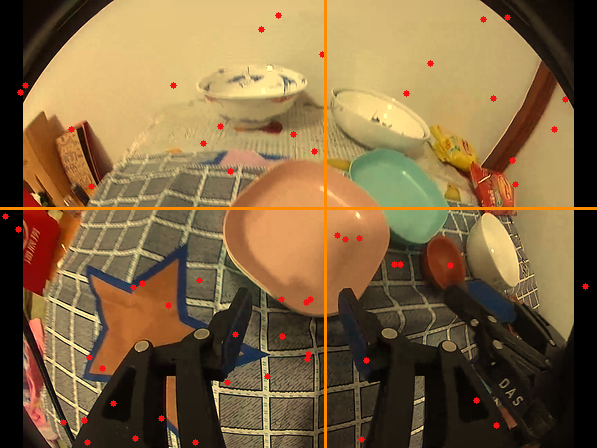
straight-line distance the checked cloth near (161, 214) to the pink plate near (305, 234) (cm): 16
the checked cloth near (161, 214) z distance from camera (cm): 19
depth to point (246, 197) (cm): 20
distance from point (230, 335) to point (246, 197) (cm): 15
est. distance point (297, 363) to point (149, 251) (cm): 17
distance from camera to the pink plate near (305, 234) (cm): 21
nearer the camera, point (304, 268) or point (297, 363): point (297, 363)
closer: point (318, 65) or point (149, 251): point (149, 251)
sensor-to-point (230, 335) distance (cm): 8
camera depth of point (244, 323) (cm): 10
